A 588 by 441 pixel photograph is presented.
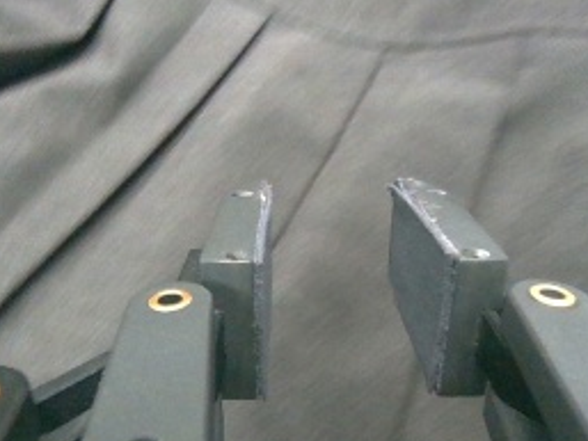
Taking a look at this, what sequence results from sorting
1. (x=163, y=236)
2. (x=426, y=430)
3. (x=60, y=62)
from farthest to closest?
(x=60, y=62)
(x=163, y=236)
(x=426, y=430)

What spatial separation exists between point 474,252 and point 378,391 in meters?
0.080

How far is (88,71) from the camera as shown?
224 millimetres

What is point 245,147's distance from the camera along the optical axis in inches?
7.70

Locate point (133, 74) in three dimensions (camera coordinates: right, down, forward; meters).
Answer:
(-0.071, -0.065, 0.223)

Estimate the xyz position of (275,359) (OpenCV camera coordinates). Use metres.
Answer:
(-0.006, 0.043, 0.153)

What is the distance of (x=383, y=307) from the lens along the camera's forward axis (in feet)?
0.515

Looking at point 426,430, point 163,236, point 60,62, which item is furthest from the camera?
point 60,62

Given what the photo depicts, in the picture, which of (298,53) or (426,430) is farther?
(298,53)

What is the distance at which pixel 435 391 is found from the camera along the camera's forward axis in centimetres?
8.5

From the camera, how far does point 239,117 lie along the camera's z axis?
7.98 inches

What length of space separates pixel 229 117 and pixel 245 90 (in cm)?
1.6

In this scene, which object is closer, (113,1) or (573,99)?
(573,99)

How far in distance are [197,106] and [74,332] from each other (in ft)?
0.338

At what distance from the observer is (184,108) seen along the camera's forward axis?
210 millimetres

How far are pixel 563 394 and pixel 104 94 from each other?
0.211 metres

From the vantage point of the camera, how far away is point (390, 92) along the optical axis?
0.671 feet

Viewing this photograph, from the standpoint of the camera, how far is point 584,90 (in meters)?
0.191

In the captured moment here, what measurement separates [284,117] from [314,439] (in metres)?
0.121

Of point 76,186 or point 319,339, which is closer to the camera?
point 319,339

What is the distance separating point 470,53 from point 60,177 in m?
0.175

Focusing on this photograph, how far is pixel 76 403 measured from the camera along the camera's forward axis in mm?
68

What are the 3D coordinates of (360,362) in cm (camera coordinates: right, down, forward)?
(2.0, 4.3, 14.9)
